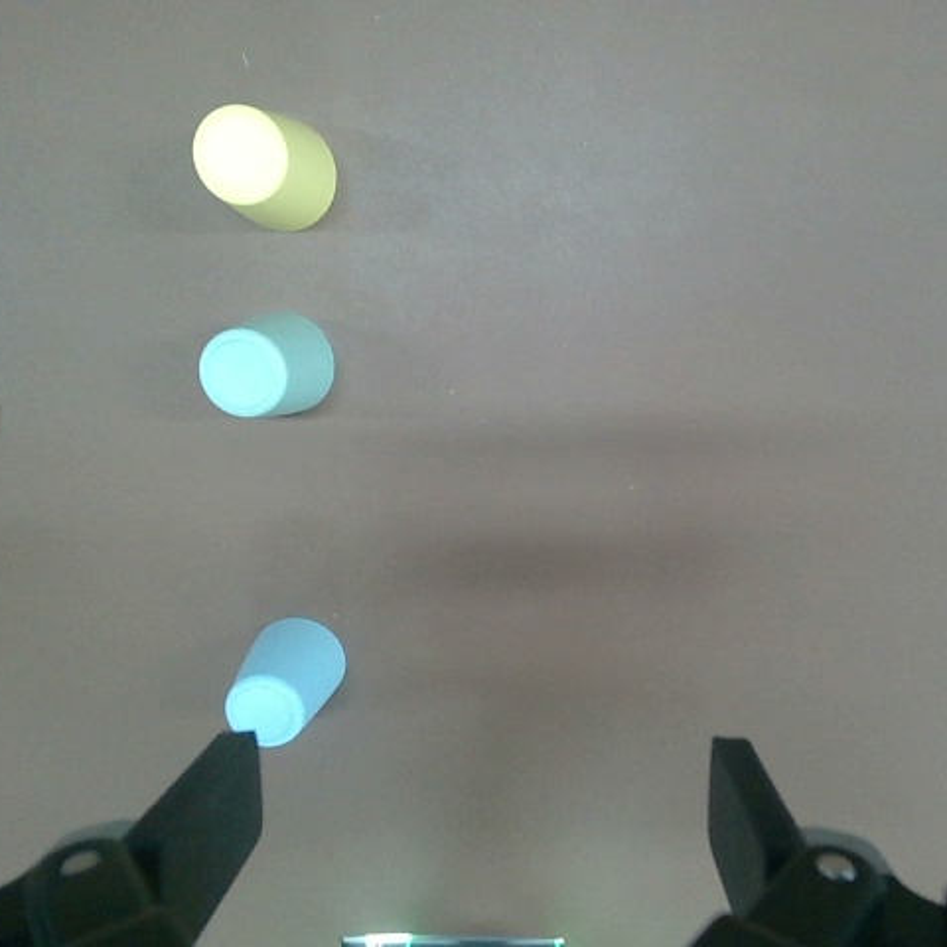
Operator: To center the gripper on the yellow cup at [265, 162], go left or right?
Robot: left
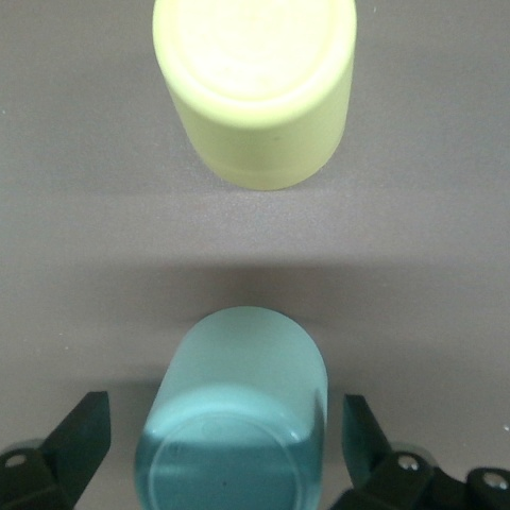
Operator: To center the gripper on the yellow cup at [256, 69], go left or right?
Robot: right
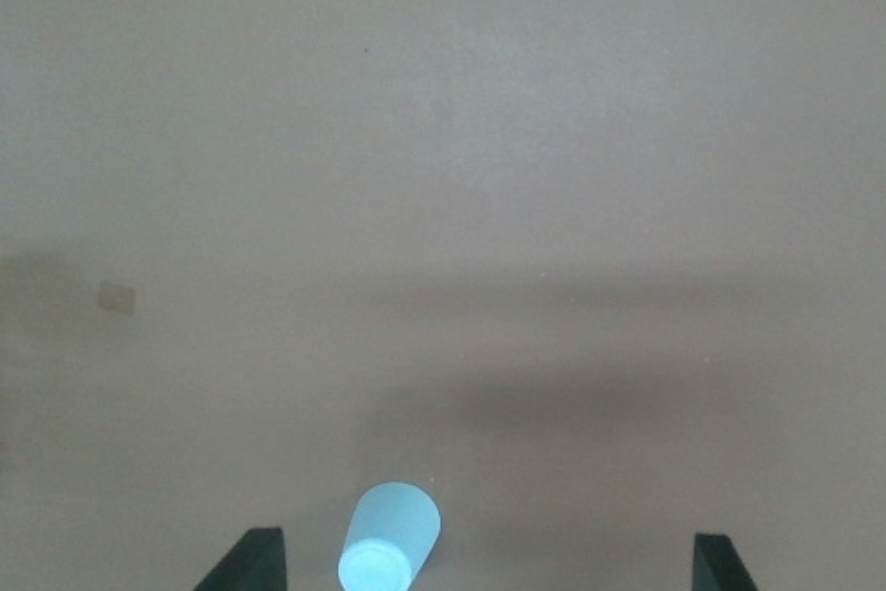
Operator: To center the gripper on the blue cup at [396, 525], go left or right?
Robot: left
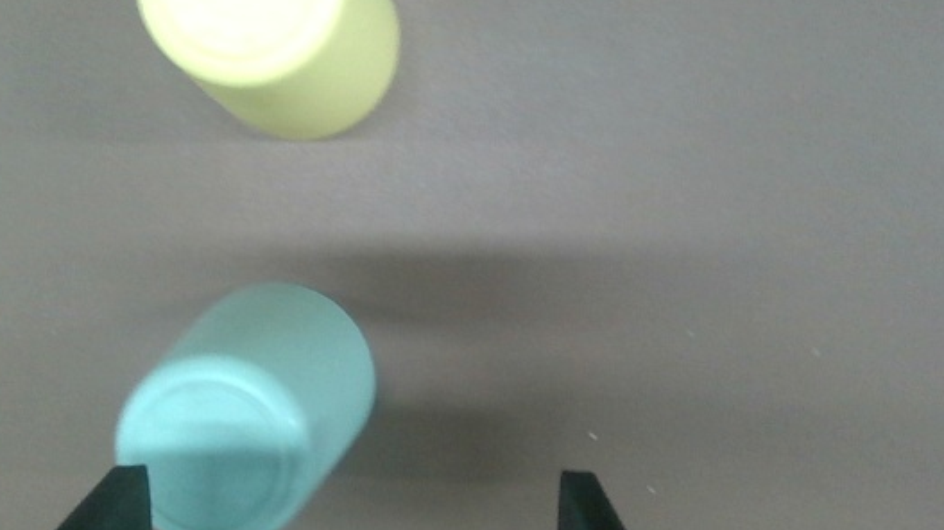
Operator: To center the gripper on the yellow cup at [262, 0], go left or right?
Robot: left
